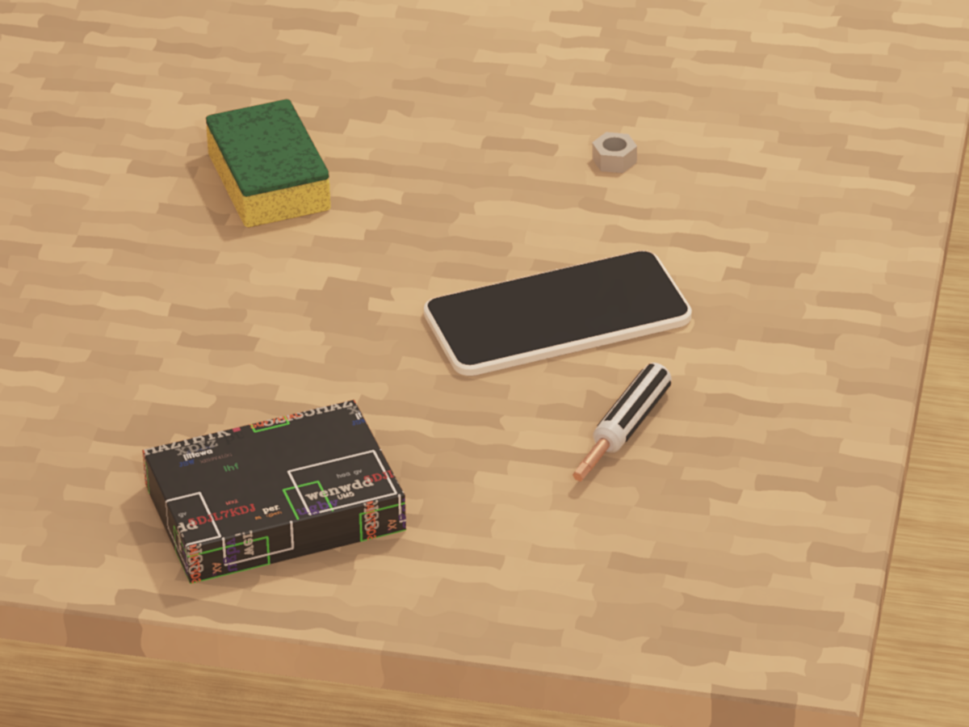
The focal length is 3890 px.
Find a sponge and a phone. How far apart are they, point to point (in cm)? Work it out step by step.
Sponge: pixel (268, 162), depth ≈ 250.6 cm
Phone: pixel (556, 313), depth ≈ 241.8 cm
Gap in the image plane ≈ 20.8 cm
Depth gap = 250.6 − 241.8 = 8.8 cm
Straight-line distance = √(gap in the image plane² + depth gap²) = √(20.8² + 8.8²) = 22.6 cm
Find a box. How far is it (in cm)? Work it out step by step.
Pixel: (274, 491)
Edge pixels: (160, 518), (387, 462)
Size in the image = √((387 − 160)² + (518 − 462)²) = 234 px
True size ≈ 13.6 cm
Distance from the camera = focal length × true size ÷ size in the image = 3890 × 13.6 ÷ 234 = 226.1 cm
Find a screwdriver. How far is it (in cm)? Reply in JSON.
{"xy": [627, 414], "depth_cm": 232.3}
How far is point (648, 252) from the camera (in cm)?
246.5
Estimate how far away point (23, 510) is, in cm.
229.1
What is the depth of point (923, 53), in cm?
264.7
